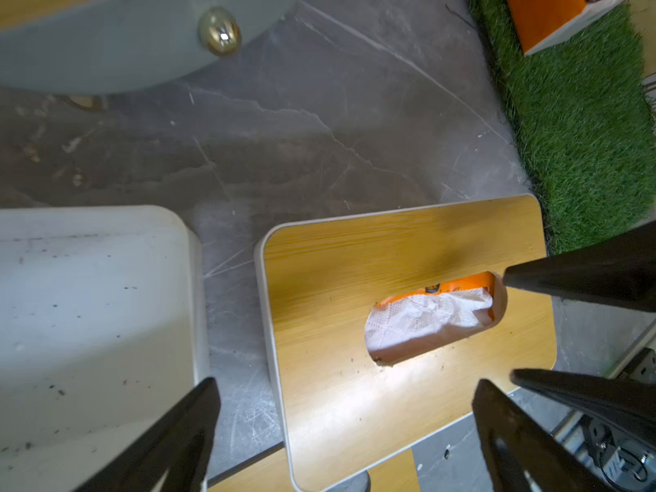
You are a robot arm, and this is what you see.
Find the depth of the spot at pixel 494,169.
31.3cm
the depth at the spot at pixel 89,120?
18.9cm
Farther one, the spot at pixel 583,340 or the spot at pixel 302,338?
the spot at pixel 583,340
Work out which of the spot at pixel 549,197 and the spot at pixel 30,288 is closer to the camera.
the spot at pixel 30,288
